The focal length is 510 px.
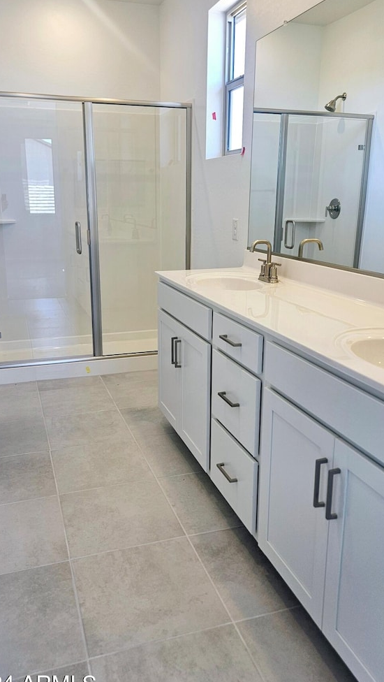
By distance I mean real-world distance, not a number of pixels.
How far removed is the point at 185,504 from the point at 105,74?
10.6ft

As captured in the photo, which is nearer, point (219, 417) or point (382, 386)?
point (382, 386)

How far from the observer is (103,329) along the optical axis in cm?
388

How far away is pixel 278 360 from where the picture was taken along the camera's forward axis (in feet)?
4.74

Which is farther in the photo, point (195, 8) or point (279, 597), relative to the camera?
point (195, 8)

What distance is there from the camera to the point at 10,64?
3.55m

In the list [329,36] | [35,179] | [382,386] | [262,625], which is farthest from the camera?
[35,179]

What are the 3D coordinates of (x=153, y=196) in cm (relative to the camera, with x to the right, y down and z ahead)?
(-29, -112, 389)

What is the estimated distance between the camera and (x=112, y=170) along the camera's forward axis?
3.71 meters

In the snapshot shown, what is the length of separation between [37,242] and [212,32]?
192cm

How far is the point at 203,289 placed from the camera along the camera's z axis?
2121 mm

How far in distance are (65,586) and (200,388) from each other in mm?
861

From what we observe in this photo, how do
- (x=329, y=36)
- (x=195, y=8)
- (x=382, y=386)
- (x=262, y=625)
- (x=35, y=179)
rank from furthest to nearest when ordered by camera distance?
(x=35, y=179) > (x=195, y=8) > (x=329, y=36) > (x=262, y=625) > (x=382, y=386)

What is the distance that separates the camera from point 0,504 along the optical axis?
207 cm

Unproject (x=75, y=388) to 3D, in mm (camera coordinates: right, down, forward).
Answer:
(-764, 313, 3356)

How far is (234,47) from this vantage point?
296cm

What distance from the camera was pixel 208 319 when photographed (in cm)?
195

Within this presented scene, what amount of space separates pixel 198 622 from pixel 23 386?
2281 mm

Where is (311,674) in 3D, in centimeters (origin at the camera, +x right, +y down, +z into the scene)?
(31, 85, 134)

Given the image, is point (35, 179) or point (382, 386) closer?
point (382, 386)

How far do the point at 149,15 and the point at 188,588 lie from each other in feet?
12.8

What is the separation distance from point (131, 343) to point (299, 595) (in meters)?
2.73

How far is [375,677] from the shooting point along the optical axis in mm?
1109
